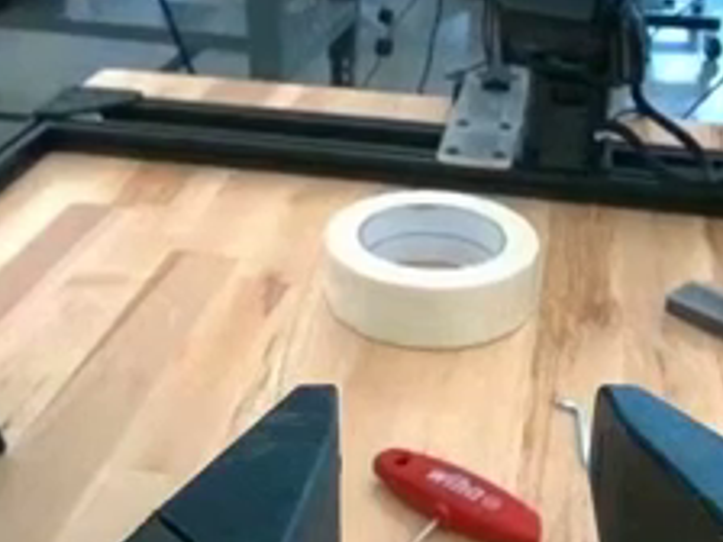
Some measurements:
When you look at this photo, can you tell me which of the two, the spot at pixel x=237, y=540 or the spot at pixel x=614, y=353, is positioned farther away from the camera that took it?
[A] the spot at pixel x=237, y=540 [B] the spot at pixel x=614, y=353
[B]
depth of the spot at pixel x=514, y=201
[A] 192 millimeters [B] 703 millimeters [C] 296 millimeters [D] 456 millimeters
[B]
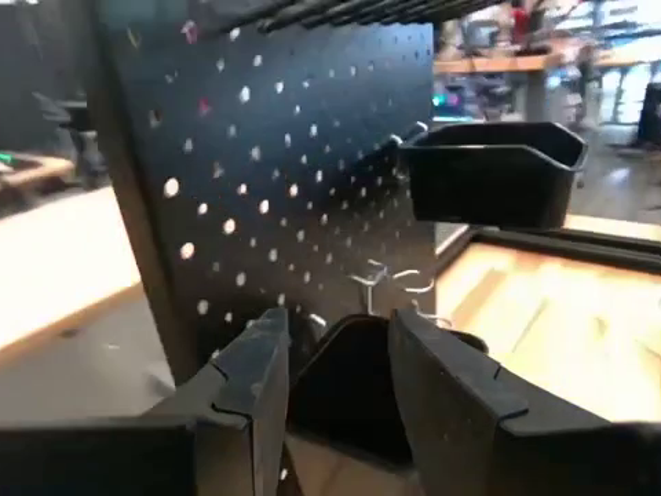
When you look at this photo, can you tell me which of the two, the spot at pixel x=322, y=259 or the spot at pixel x=178, y=334, is positioned farther away from the camera that took it?
[A] the spot at pixel x=322, y=259 [B] the spot at pixel x=178, y=334
[A]
depth of the spot at pixel x=541, y=270
[A] 391 millimeters [B] 659 millimeters
[B]
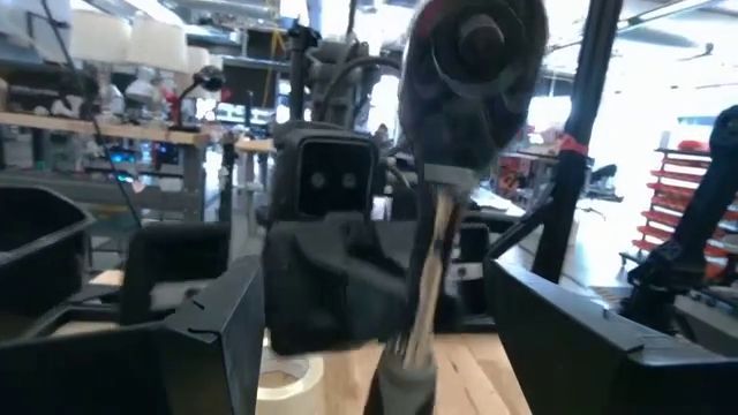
When you look at this photo, can you tell me which of the two, the spot at pixel x=614, y=140 or the spot at pixel x=22, y=65, is positioned farther away from the camera that took it?
[A] the spot at pixel x=614, y=140 [B] the spot at pixel x=22, y=65
[A]
depth of the spot at pixel x=167, y=203
[A] 1925 millimeters [B] 3261 millimeters
[A]
